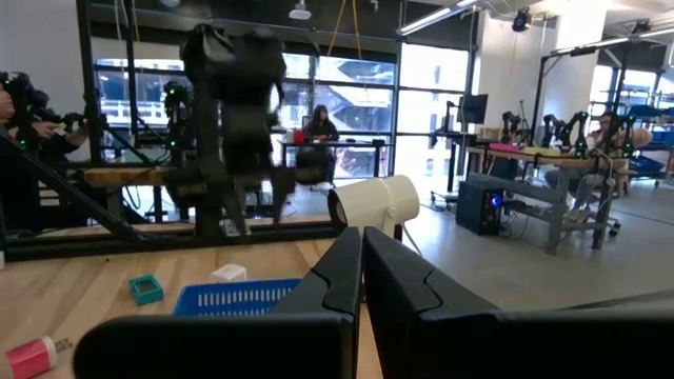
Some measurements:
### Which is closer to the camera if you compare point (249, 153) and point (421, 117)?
point (249, 153)

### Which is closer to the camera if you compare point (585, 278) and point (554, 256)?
point (585, 278)

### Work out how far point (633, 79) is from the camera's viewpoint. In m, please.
4.06

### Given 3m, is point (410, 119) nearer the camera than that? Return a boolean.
false

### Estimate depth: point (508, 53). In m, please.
4.40

